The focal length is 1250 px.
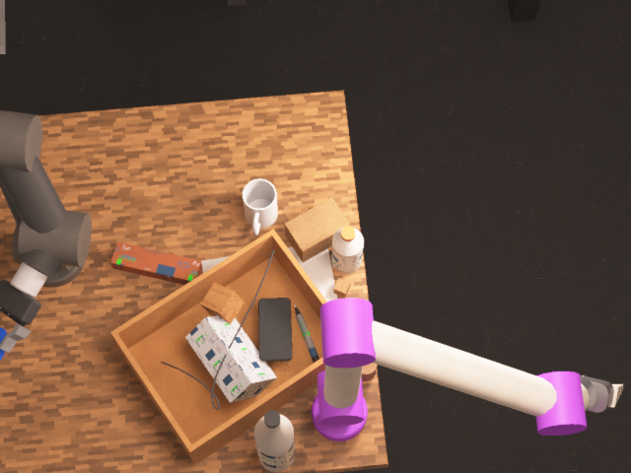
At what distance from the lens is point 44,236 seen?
2332 millimetres

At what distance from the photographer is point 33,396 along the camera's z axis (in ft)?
8.595

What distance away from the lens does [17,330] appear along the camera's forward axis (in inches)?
90.67

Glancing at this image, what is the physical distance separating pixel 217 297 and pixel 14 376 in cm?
46.7

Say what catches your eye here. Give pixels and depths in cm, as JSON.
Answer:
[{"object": "mug", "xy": [259, 204], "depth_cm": 278.2}, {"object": "bottle", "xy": [275, 441], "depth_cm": 236.6}]

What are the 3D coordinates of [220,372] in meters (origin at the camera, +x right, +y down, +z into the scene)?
(-0.193, 0.277, 2.539)

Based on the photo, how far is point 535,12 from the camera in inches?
155.60

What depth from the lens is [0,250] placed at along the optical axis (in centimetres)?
274.3

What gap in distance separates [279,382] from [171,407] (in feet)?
0.759

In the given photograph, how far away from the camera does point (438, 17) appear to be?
400.4 centimetres

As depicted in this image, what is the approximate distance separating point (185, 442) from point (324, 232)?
1.795ft

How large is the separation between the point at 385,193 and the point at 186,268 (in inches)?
47.36

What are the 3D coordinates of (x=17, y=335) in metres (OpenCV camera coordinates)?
(-0.550, 0.183, 2.310)

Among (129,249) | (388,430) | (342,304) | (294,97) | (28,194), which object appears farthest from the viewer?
(388,430)

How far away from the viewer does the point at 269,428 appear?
2312 millimetres

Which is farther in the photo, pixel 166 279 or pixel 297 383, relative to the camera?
pixel 166 279

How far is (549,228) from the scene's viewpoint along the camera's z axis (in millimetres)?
3729

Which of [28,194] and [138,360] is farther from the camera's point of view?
[138,360]
